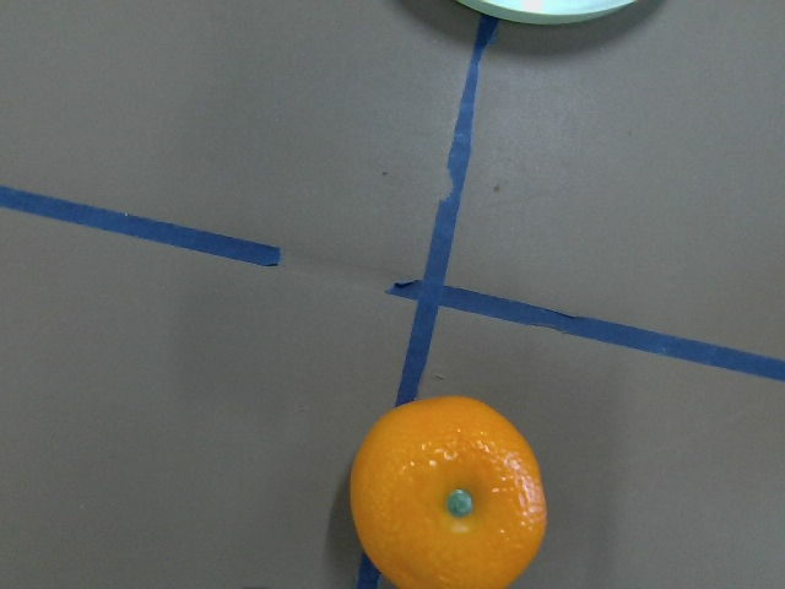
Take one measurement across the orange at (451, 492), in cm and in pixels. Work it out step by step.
True size ≈ 7.7 cm
Opposite edges: (351, 492), (543, 492)
Size in the image = 543 − 351 = 192 px
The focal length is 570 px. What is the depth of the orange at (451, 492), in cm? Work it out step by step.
Distance = focal length × true size / size in the image = 570 × 7.7 / 192 = 22.9 cm
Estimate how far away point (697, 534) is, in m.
0.262
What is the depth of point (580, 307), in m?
0.276
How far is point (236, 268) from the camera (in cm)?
27.4
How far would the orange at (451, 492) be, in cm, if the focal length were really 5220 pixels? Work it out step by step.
Distance = focal length × true size / size in the image = 5220 × 7.7 / 192 = 209.3 cm
